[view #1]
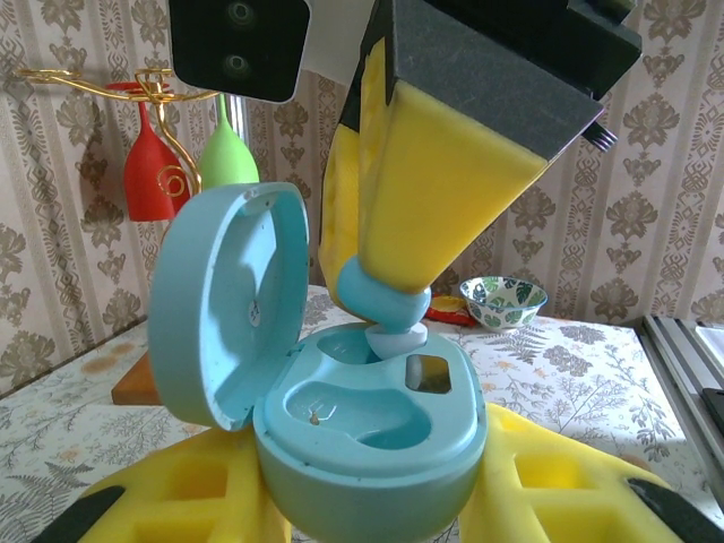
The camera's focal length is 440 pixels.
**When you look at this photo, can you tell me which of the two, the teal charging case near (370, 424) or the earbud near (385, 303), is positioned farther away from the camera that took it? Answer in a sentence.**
From the camera's viewpoint, the farther of the teal charging case near (370, 424) and the earbud near (385, 303) is the earbud.

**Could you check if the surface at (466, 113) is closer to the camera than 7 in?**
Yes.

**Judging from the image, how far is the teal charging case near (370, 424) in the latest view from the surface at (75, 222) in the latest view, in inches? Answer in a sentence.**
The 3D distance between the teal charging case near (370, 424) in the latest view and the surface at (75, 222) in the latest view comes to 24.7 in.

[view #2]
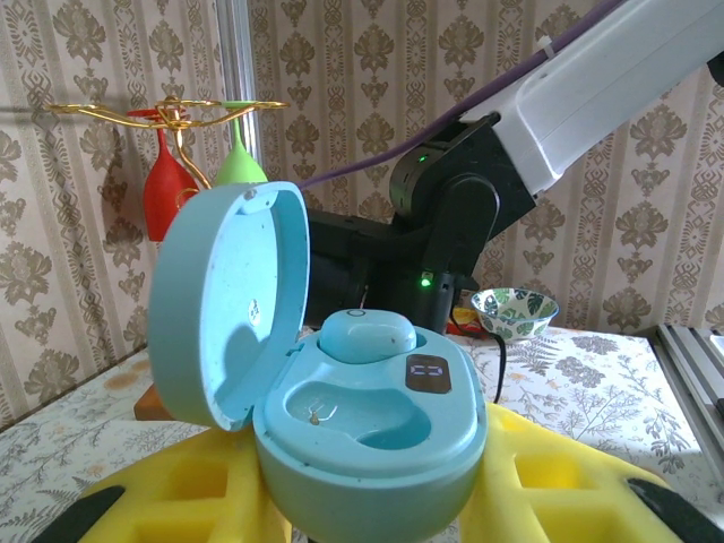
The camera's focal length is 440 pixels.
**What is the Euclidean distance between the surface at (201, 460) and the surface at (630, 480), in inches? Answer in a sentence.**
Between the surface at (201, 460) and the surface at (630, 480), the distance is 2.5 in.

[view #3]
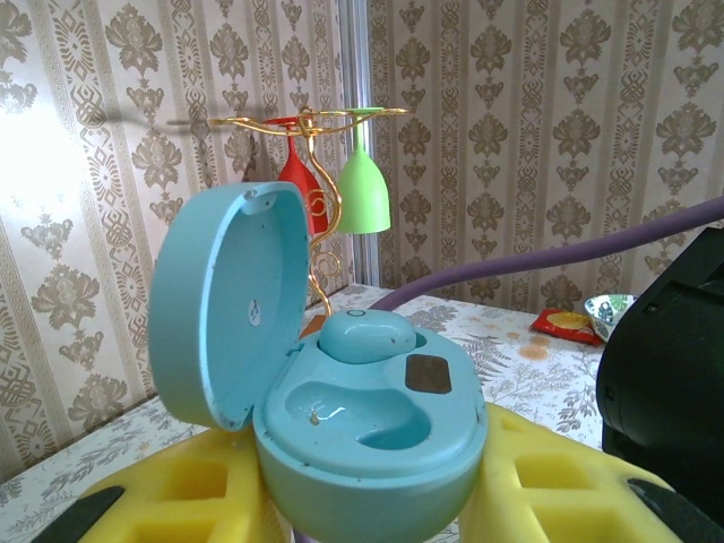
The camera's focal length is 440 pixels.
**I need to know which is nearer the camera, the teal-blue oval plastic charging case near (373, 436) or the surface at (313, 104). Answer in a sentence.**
Comparing the teal-blue oval plastic charging case near (373, 436) with the surface at (313, 104), the nearer to the camera is the teal-blue oval plastic charging case near (373, 436).

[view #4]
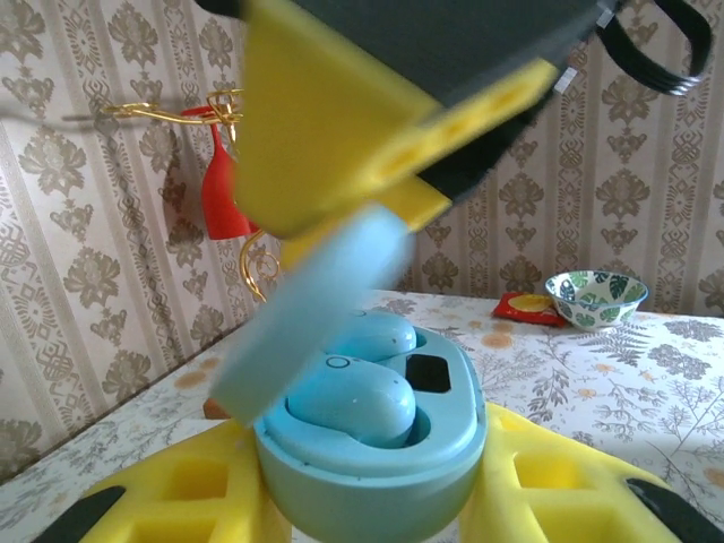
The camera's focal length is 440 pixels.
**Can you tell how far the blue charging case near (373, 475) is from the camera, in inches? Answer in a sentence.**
Looking through the camera, the blue charging case near (373, 475) is about 2.4 in away.

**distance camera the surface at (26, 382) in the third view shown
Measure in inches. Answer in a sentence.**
The picture puts the surface at (26, 382) in the third view shown at a depth of 18.2 in.

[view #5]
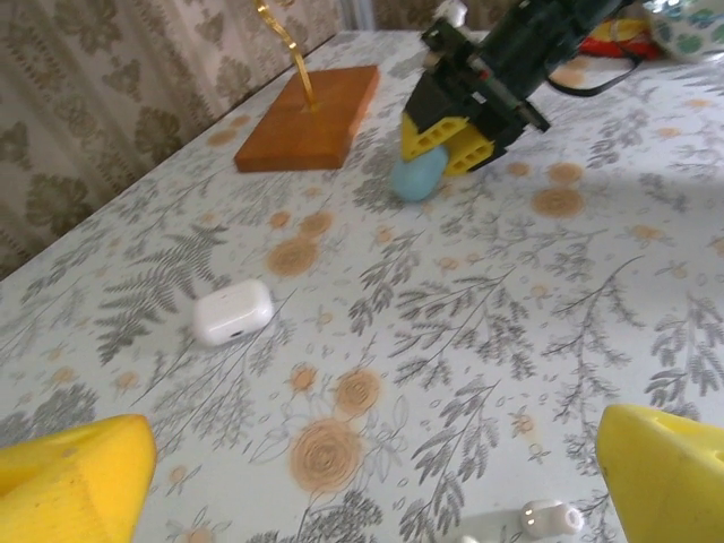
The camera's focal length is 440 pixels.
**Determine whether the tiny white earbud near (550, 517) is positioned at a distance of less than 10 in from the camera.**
Yes.

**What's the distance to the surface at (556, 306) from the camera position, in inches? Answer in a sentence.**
Judging by eye, the surface at (556, 306) is 11.3 in from the camera.

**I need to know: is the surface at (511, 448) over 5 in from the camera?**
Yes.

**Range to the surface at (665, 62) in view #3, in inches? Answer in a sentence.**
The surface at (665, 62) in view #3 appears at a camera distance of 23.8 in.

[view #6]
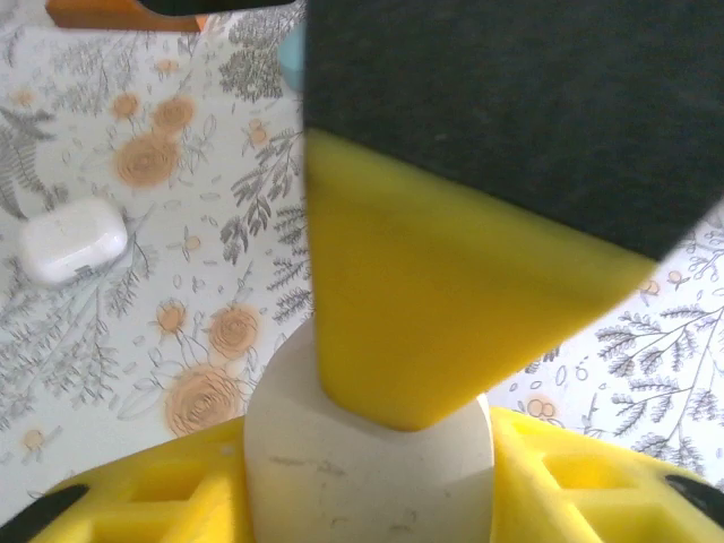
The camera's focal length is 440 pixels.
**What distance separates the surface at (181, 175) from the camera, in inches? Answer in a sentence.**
The range from the camera to the surface at (181, 175) is 11.6 in.

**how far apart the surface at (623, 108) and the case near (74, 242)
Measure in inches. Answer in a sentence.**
The 3D distance between the surface at (623, 108) and the case near (74, 242) comes to 11.3 in.

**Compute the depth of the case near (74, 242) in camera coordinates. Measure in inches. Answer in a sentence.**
In this image, the depth of the case near (74, 242) is roughly 9.9 in.

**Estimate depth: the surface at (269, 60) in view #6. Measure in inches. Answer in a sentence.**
The surface at (269, 60) in view #6 is at a depth of 13.2 in.

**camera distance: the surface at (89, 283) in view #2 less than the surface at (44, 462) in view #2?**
No.

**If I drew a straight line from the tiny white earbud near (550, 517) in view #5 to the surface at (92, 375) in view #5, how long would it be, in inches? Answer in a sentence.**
A straight line from the tiny white earbud near (550, 517) in view #5 to the surface at (92, 375) in view #5 would be 12.4 in long.

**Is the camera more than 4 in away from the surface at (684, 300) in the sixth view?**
Yes.

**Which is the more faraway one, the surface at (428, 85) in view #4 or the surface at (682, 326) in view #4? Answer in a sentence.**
Comparing the surface at (428, 85) in view #4 with the surface at (682, 326) in view #4, the object at greater depth is the surface at (682, 326) in view #4.

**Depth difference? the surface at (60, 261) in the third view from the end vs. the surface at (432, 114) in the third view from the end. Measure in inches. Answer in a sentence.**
Relative to the camera, the surface at (60, 261) in the third view from the end is deeper than the surface at (432, 114) in the third view from the end by 16.7 in.

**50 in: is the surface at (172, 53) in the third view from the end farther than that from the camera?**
No.

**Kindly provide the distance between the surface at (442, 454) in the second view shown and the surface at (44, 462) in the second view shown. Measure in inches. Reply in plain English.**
Straight-line distance, the surface at (442, 454) in the second view shown to the surface at (44, 462) in the second view shown: 20.7 in.

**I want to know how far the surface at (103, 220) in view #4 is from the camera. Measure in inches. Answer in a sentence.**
Relative to the camera, the surface at (103, 220) in view #4 sits at a depth of 20.8 in.

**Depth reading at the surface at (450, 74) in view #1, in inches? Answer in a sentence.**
The depth of the surface at (450, 74) in view #1 is 3.5 in.

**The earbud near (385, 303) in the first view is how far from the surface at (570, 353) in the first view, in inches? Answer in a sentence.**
distance from the surface at (570, 353) in the first view to the earbud near (385, 303) in the first view is roughly 22.3 in

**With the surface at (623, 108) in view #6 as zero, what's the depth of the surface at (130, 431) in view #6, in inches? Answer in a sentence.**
Measured from the camera, the surface at (130, 431) in view #6 sits behind the surface at (623, 108) in view #6 by 7.6 in.

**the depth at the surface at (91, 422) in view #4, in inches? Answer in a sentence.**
Measured from the camera, the surface at (91, 422) in view #4 is 20.6 in away.

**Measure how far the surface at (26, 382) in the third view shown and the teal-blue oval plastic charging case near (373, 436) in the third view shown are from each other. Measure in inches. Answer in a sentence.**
The surface at (26, 382) in the third view shown and the teal-blue oval plastic charging case near (373, 436) in the third view shown are 21.2 in apart.

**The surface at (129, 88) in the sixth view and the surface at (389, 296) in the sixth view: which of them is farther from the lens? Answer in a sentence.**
Comparing the surface at (129, 88) in the sixth view with the surface at (389, 296) in the sixth view, the object at greater depth is the surface at (129, 88) in the sixth view.

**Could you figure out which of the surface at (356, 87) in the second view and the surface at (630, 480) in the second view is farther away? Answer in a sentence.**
Looking at the surface at (356, 87) in the second view and the surface at (630, 480) in the second view, the one further back is the surface at (356, 87) in the second view.

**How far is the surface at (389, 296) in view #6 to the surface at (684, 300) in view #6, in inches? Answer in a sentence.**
The vector from the surface at (389, 296) in view #6 to the surface at (684, 300) in view #6 has a length of 10.7 in.

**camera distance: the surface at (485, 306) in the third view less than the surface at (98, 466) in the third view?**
No.

